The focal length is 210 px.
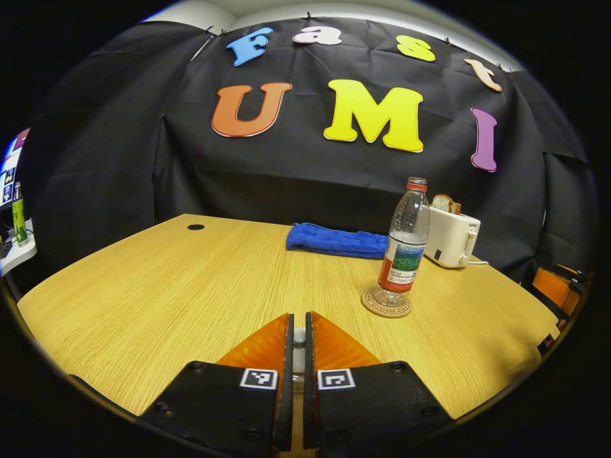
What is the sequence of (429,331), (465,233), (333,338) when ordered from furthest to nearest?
(465,233) → (429,331) → (333,338)

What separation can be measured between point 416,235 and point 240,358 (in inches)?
10.15

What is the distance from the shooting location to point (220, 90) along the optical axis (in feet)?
1.951

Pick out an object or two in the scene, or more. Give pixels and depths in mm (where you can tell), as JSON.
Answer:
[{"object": "round coaster", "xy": [387, 310], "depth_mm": 270}, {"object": "white toaster", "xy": [454, 236], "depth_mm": 413}, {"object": "folded blue towel", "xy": [334, 240], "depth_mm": 514}, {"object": "small pale knob", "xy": [298, 338]}]

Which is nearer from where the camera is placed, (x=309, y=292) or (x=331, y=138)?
(x=309, y=292)

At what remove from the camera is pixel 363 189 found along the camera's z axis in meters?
0.619

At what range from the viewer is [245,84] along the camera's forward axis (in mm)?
588

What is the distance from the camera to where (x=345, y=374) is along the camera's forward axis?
0.209 feet

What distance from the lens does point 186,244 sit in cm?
42.2

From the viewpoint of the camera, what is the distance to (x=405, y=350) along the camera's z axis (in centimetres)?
18.4

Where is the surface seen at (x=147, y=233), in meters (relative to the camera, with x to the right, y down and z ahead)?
(-0.436, 0.011, 0.437)

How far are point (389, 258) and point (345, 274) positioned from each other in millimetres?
134

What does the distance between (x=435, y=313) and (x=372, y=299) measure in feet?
0.384

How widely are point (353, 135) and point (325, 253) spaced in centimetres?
44.2

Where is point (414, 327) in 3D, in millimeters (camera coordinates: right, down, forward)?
(157, 158, 229)

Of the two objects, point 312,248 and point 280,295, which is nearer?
point 280,295

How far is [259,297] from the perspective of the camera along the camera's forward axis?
0.925 feet

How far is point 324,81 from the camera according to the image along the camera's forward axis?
1.824 feet
